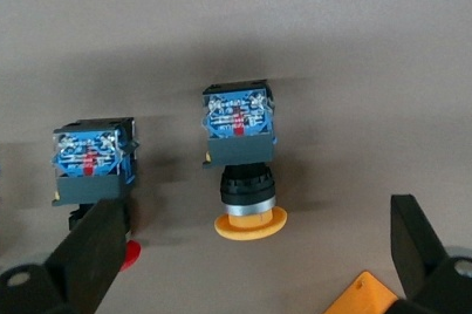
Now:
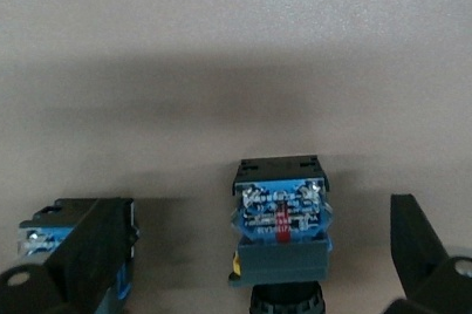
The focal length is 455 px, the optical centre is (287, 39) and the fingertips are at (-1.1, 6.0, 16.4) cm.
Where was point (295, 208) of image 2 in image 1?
[246, 111]
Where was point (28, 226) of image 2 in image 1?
[59, 132]
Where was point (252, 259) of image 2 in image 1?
[218, 149]
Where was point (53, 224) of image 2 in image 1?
[76, 131]
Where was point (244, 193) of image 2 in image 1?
[209, 102]
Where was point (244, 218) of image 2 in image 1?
[210, 119]
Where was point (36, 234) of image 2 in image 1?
[66, 137]
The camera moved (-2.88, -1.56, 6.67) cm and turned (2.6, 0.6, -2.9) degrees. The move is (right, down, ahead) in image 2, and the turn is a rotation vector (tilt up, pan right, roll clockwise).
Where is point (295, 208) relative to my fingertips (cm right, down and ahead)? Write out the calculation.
Same point in image 1: (246, 111)
Lens distortion: small
Without the rotation = (246, 111) rotated by (-2.6, -0.6, 2.9) degrees = (237, 130)
Shift in y = 130 - 208 = -78 px
Pixels from centre = 130 - 39 = 91 px
Depth = (focal length * move down - pixels from centre * move ahead) / shift = (455 * (-1.56) - 91 * 6.67) / (-78) = (-709.8 - 606.97) / (-78) = -1316.77 / (-78) = 16.9 cm
Right of the camera = (x - centre x) * depth / focal length = (295 - 287) * 16.9 / 455 = 0.3 cm
Down from the camera = (y - centre y) * depth / focal length = (208 - 39) * 16.9 / 455 = 6.3 cm
From the fingertips = (right, down, depth) - fingertips = (0.3, 6.3, 16.9) - (-1.1, 6.0, 16.4) = (1.4, 0.3, 0.5) cm
Between the fingers? yes
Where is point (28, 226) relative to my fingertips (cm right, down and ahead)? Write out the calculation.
Same point in image 1: (59, 132)
Lens distortion: small
Without the rotation = (59, 132) rotated by (-2.6, -0.6, 2.9) degrees = (46, 142)
Shift in y = 142 - 226 = -84 px
Pixels from centre = 142 - 39 = 103 px
Depth = (focal length * move down - pixels from centre * move ahead) / shift = (455 * (-1.56) - 103 * 6.67) / (-84) = (-709.8 - 687.01) / (-84) = -1396.81 / (-84) = 16.6 cm
Right of the camera ~ -9.5 cm
Down from the camera ~ 7.0 cm
From the fingertips = (right, down, depth) - fingertips = (-9.5, 7.0, 16.6) - (-1.1, 6.0, 16.4) = (-8.4, 1.0, 0.2) cm
Between the fingers? no
